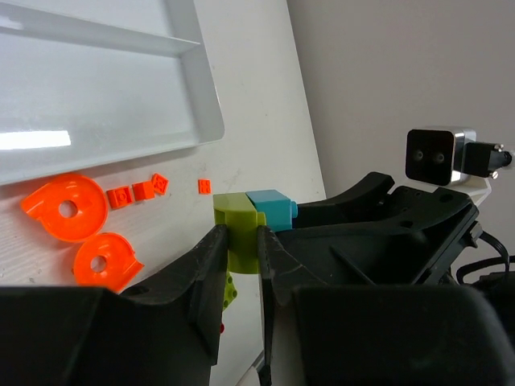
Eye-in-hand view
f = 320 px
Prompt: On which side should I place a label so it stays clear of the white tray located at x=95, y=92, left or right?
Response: right

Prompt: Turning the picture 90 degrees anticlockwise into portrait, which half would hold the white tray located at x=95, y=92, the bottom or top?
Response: bottom

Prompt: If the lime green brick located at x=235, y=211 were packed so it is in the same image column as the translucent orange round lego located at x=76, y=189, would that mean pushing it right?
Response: no

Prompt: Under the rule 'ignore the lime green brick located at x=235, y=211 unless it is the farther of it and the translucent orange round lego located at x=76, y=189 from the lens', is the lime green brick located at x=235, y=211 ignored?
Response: yes

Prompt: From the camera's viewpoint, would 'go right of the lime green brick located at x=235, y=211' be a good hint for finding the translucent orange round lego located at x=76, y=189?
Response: no

